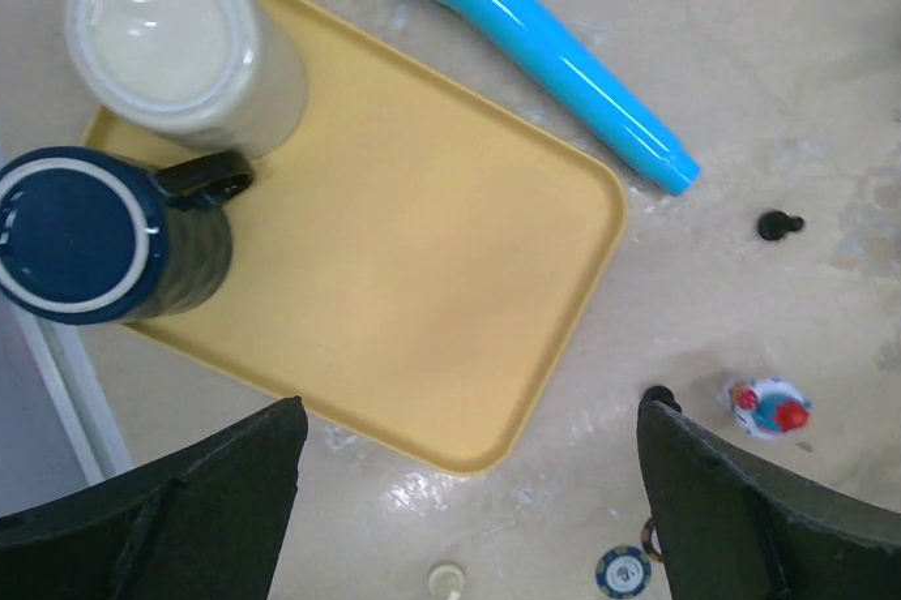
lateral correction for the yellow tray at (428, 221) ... Left 37 mm.
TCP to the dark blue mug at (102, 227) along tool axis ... 120 mm.
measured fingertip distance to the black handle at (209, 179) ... 221 mm.
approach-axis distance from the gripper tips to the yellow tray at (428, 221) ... 200 mm.
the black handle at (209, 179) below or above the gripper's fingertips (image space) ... Above.
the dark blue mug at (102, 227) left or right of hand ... Left.
